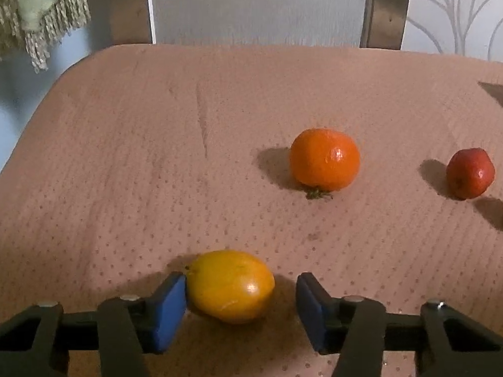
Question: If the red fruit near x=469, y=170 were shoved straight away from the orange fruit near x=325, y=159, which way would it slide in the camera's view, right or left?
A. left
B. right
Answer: B

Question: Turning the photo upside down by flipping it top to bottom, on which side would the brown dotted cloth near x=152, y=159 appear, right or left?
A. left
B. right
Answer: A

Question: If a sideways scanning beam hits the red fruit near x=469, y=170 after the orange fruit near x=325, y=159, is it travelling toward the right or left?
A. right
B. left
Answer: A

